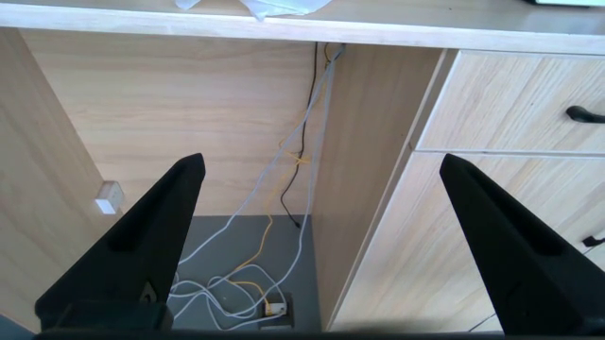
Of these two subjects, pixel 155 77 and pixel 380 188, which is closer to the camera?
pixel 380 188

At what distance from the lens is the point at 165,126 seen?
89.5 cm

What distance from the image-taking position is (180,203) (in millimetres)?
107

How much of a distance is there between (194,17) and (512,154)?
42.5 cm

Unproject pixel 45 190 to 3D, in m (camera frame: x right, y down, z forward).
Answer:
(-0.619, 0.022, 0.777)

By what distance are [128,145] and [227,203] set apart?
0.38 m

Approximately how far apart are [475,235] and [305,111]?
31.17 inches

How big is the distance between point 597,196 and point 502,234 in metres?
0.61

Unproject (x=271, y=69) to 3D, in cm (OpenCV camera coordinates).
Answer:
(-6.3, -27.5, 77.4)

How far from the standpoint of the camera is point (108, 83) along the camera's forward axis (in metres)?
0.79

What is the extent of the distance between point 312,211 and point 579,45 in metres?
0.91

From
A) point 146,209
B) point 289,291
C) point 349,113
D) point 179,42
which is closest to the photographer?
point 146,209

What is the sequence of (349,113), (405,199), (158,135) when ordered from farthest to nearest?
(158,135), (349,113), (405,199)

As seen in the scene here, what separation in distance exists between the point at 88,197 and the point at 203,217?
378 mm

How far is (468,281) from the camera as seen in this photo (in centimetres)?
64.3

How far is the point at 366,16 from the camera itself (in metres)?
0.29

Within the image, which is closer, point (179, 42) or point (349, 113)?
point (349, 113)

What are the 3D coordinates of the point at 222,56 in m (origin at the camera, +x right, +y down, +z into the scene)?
(-0.179, -0.299, 0.748)

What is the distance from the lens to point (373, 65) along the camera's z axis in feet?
1.63

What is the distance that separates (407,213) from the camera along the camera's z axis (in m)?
0.47

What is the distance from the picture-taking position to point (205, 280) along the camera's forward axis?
1.05 m

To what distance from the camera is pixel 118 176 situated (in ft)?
3.41

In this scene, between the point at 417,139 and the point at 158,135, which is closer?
the point at 417,139
